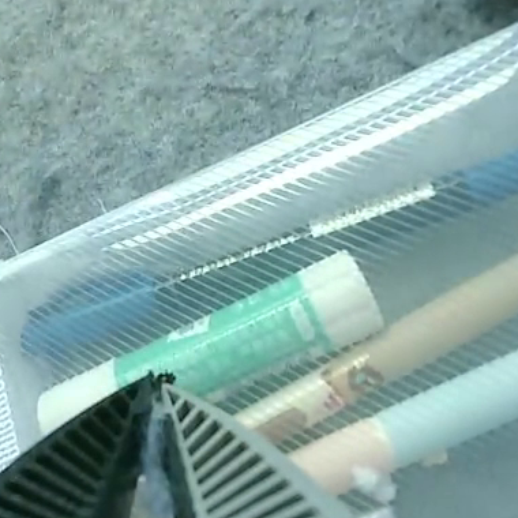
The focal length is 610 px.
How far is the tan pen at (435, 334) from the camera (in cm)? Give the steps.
Actual span ~ 1.1 cm
Edges: (421, 308), (445, 353)
Apparent span = sqrt((445 - 421)**2 + (353 - 308)**2) = 51 px
Depth = focal length * actual span / apparent span = 610 * 1.1 / 51 = 13.2 cm
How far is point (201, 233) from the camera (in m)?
0.15
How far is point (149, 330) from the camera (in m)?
0.16
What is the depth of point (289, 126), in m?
0.17
